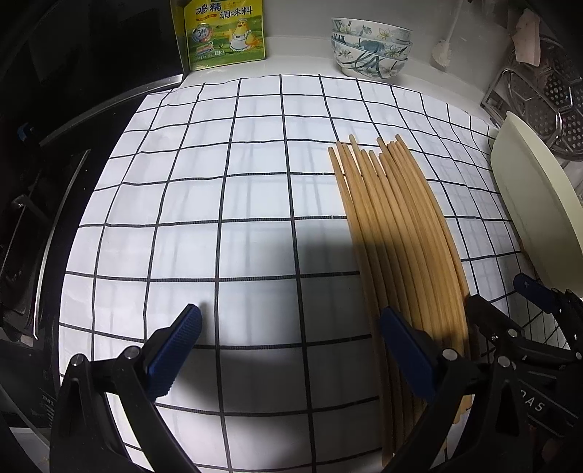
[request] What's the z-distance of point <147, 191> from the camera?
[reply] approx. 5.7 in
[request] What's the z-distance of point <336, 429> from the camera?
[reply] approx. 3.6 in
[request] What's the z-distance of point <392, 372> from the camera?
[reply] approx. 4.2 in
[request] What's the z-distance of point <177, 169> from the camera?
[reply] approx. 6.2 in
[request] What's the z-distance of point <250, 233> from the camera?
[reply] approx. 5.5 in
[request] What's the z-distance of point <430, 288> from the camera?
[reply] approx. 5.0 in
